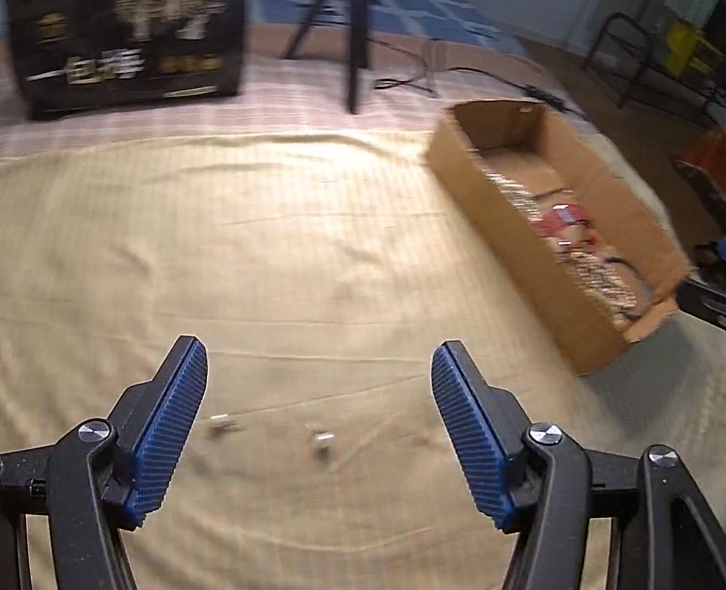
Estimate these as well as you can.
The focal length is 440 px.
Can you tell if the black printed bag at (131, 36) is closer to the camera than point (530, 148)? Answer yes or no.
yes
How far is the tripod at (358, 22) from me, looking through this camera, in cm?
39.0 cm from the camera.
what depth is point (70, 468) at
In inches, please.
Close to 2.4 in.
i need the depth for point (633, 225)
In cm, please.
Close to 39.0 cm.
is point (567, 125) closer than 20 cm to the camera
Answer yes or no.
no
